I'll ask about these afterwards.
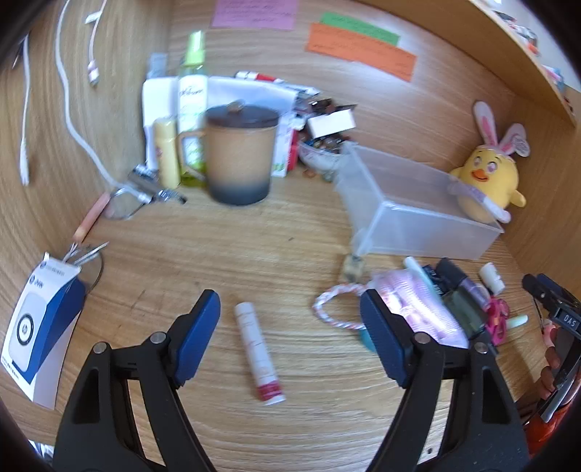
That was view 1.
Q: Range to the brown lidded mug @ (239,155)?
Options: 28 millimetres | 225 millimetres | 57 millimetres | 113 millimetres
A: 225 millimetres
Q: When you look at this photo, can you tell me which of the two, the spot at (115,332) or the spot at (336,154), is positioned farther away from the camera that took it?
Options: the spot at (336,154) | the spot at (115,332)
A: the spot at (336,154)
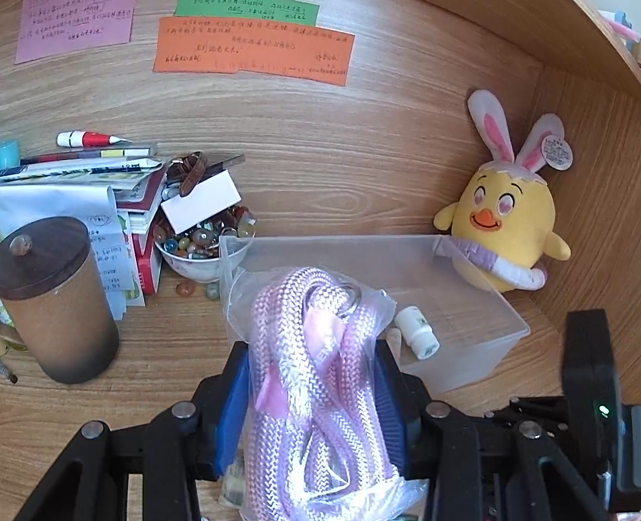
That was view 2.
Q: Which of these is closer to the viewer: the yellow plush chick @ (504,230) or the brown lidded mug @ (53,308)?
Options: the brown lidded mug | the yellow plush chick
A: the brown lidded mug
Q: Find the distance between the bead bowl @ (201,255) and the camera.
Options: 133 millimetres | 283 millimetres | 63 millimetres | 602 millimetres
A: 283 millimetres
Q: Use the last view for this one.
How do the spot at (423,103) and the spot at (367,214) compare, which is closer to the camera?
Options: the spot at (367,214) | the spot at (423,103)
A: the spot at (423,103)
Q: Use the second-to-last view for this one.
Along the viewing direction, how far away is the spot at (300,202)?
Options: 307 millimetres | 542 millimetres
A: 307 millimetres
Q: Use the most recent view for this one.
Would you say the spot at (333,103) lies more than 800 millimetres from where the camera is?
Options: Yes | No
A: No
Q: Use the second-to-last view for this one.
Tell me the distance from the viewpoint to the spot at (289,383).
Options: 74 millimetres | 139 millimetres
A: 139 millimetres
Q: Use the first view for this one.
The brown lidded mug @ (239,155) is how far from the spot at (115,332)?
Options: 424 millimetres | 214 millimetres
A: 214 millimetres
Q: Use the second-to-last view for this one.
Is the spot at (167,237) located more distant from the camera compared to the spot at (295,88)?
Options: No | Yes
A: No
